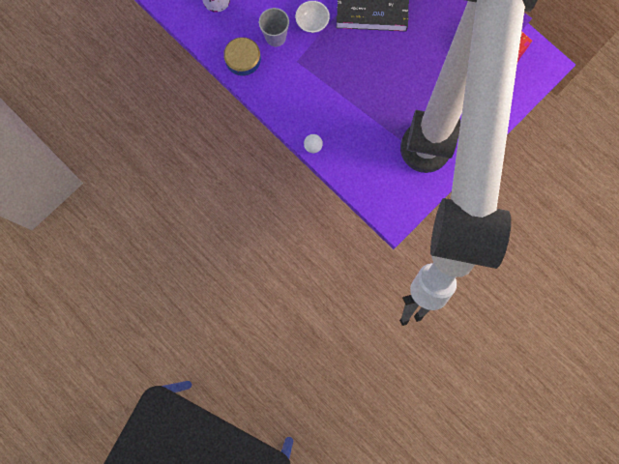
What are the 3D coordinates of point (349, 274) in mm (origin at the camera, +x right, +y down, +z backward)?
(136, 143, -2302)

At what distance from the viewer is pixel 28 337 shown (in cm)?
227.0

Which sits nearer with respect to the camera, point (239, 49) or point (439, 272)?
point (439, 272)

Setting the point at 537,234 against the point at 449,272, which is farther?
the point at 537,234

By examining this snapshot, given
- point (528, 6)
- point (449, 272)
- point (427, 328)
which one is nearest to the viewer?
point (528, 6)

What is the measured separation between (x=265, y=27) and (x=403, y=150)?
1.432ft

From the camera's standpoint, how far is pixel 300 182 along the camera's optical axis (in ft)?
7.744

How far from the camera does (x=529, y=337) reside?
2261 millimetres

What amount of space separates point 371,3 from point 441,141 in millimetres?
416

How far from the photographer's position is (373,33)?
1.621 m

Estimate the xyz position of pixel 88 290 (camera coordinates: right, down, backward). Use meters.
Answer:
(-0.748, 0.198, -2.297)

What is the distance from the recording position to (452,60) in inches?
45.48

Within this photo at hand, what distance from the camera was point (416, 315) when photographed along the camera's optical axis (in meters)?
1.223

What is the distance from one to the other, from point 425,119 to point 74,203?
1.432 m

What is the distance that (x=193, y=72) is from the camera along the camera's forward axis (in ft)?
7.990

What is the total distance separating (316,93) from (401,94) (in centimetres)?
20.0

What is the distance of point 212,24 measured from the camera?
162.7 cm
